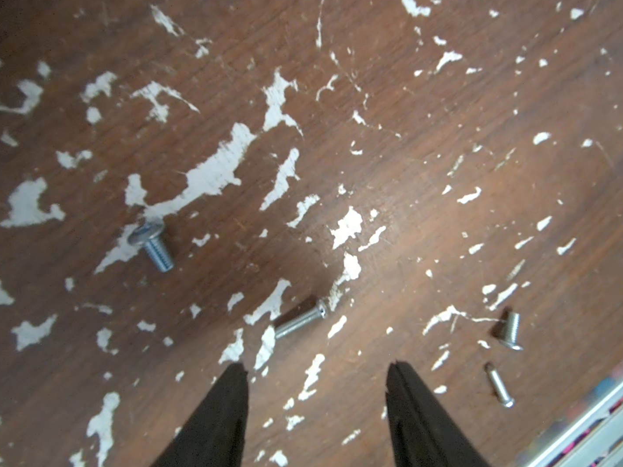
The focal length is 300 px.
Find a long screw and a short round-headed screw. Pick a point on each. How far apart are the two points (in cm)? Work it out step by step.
Long screw: pixel (299, 319), depth ≈ 11.5 cm
Short round-headed screw: pixel (153, 243), depth ≈ 9.6 cm
Gap in the image plane ≈ 5.5 cm
Depth gap = 11.5 - 9.6 = 1.9 cm
Total distance = √(gap in the image plane² + depth gap²) = √(5.5² + 1.9²) = 5.8 cm
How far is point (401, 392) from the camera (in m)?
0.082
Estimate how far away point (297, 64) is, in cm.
10.0
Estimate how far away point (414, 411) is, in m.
0.073
